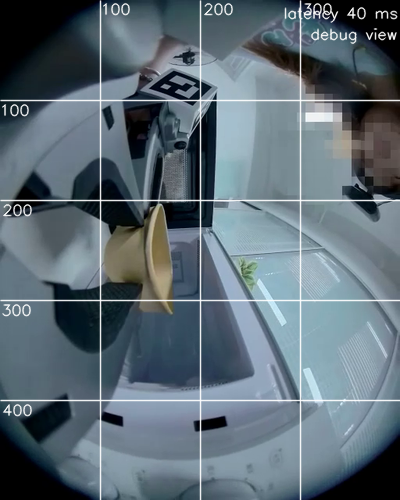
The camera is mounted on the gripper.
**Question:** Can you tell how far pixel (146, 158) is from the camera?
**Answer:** approx. 0.09 meters

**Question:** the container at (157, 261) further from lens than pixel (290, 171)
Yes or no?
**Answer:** no

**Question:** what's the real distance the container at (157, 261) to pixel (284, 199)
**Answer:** approx. 3.23 meters

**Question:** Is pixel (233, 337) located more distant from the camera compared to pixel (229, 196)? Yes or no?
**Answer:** no

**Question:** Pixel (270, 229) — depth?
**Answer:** approx. 1.16 meters

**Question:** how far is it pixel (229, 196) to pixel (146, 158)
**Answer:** approx. 2.62 meters

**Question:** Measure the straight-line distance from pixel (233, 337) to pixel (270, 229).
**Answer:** approx. 1.32 meters

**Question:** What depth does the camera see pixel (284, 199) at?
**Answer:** approx. 2.30 meters

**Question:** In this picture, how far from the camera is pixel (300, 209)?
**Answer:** approx. 1.94 meters

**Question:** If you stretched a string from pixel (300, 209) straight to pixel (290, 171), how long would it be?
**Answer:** approx. 0.93 meters

